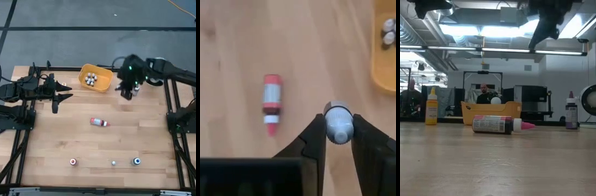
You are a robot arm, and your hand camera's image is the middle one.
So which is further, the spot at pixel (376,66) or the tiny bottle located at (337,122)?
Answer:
I'd go with the spot at pixel (376,66).
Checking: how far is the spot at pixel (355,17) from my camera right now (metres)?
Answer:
Approximately 0.377 m.
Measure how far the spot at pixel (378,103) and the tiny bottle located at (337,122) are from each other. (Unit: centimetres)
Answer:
Roughly 27.2 cm.
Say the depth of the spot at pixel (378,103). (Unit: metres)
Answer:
The spot at pixel (378,103) sits about 0.327 m away.
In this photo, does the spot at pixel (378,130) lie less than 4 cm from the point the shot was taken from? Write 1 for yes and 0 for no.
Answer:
0
